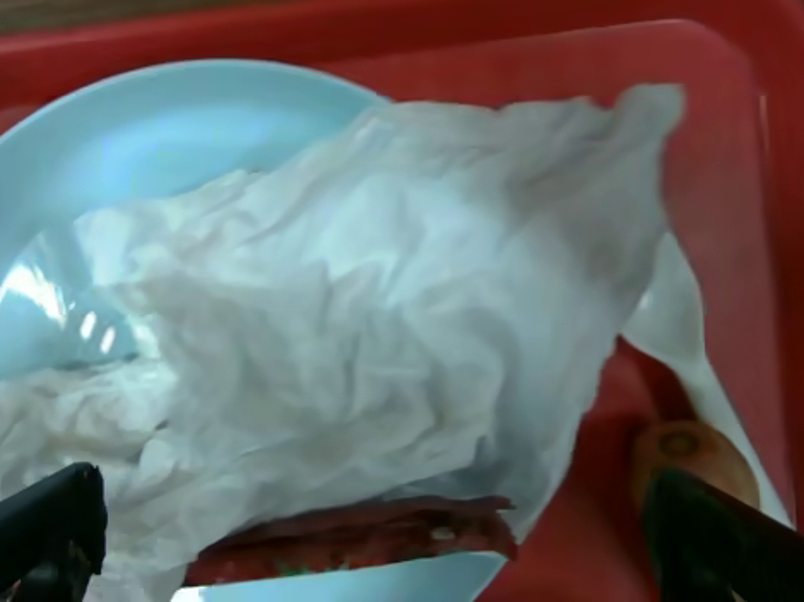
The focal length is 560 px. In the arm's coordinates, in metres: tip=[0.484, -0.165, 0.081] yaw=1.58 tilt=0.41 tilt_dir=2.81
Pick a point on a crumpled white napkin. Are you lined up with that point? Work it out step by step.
Crumpled white napkin: at (377, 312)
Going straight down, the gripper lands at: (342, 401)
Gap right in the image ≈ 0.010 m
Gap up in the image ≈ 0.024 m
Image right, in the arm's axes = (cos(yaw), sin(yaw)) = (cos(1.58), sin(1.58)) = (-0.009, 1.000)
Image up, in the arm's axes = (-sin(yaw), cos(yaw)) = (-1.000, -0.009)
Move = gap right × image right + gap up × image up = 0.010 × (-0.009, 1.000) + 0.024 × (-1.000, -0.009) = (-0.024, 0.010) m
Target = tip + move = (0.484, -0.165) + (-0.024, 0.010) = (0.460, -0.155) m
Length of the move = √((-0.024)² + 0.010²) = 0.026 m
Lined up (within 0.02 m)? 0.026 ≥ 0.02, so no
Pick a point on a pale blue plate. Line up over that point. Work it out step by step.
Pale blue plate: at (36, 211)
Going straight down, the gripper lands at: (342, 401)
Gap right in the image ≈ -0.084 m
Gap up in the image ≈ 0.052 m
Image right, in the arm's axes = (cos(yaw), sin(yaw)) = (cos(1.58), sin(1.58)) = (-0.009, 1.000)
Image up, in the arm's axes = (-sin(yaw), cos(yaw)) = (-1.000, -0.009)
Move = gap right × image right + gap up × image up = -0.084 × (-0.009, 1.000) + 0.052 × (-1.000, -0.009) = (-0.051, -0.084) m
Target = tip + move = (0.484, -0.165) + (-0.051, -0.084) = (0.433, -0.249) m
Length of the move = √((-0.051)² + (-0.084)²) = 0.098 m
Already lined up (within 0.02 m)? 0.098 ≥ 0.02, so no
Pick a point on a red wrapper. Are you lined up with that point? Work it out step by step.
Red wrapper: at (361, 534)
Going straight down, the gripper lands at: (342, 401)
Gap right in the image ≈ 0.004 m
Gap up in the image ≈ -0.032 m
Image right, in the arm's axes = (cos(yaw), sin(yaw)) = (cos(1.58), sin(1.58)) = (-0.009, 1.000)
Image up, in the arm's axes = (-sin(yaw), cos(yaw)) = (-1.000, -0.009)
Move = gap right × image right + gap up × image up = 0.004 × (-0.009, 1.000) + (-0.032) × (-1.000, -0.009) = (0.032, 0.004) m
Target = tip + move = (0.484, -0.165) + (0.032, 0.004) = (0.516, -0.161) m
Length of the move = √(0.032² + 0.004²) = 0.032 m
Lined up (within 0.02 m)? 0.032 ≥ 0.02, so no
